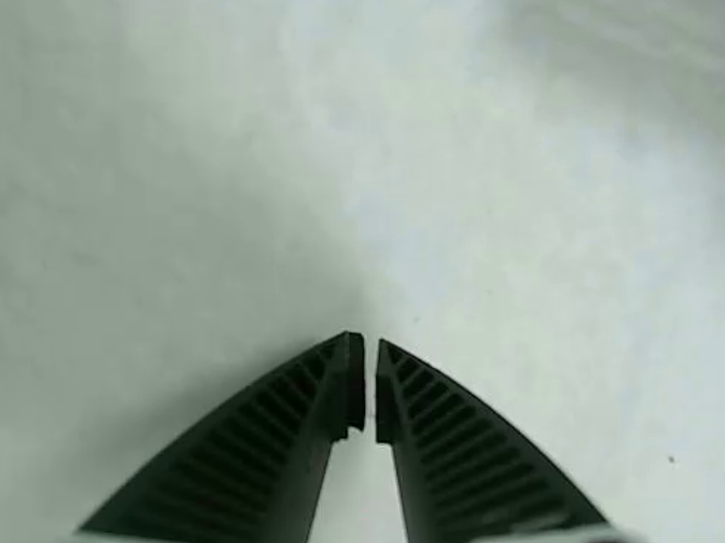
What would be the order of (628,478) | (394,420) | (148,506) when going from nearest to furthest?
(148,506) < (394,420) < (628,478)

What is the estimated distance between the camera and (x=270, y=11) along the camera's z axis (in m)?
0.123

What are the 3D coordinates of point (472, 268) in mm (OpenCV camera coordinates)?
(22, -1, 130)

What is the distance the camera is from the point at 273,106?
124 millimetres

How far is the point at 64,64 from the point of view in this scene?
0.395 feet

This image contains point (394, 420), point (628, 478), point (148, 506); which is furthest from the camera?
point (628, 478)

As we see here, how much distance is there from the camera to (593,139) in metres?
0.130

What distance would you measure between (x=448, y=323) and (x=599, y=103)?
53mm

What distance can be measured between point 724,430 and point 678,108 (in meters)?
0.068

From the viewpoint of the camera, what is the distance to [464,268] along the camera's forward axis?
13.0 centimetres

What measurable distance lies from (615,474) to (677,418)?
18 mm

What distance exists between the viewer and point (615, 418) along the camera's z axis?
0.135 m

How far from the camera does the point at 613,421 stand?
0.442 ft

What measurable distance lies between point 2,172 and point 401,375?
79mm

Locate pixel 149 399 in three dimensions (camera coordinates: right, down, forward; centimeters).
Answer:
(-3.9, 2.4, 12.6)

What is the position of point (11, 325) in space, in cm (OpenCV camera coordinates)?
(-6.3, 1.0, 12.3)

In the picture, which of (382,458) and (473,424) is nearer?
(473,424)

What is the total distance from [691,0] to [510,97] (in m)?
0.043

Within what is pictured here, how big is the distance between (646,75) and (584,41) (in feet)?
0.048

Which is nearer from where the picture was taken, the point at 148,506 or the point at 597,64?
the point at 148,506

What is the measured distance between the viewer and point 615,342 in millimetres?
134

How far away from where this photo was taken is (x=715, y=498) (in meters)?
0.138
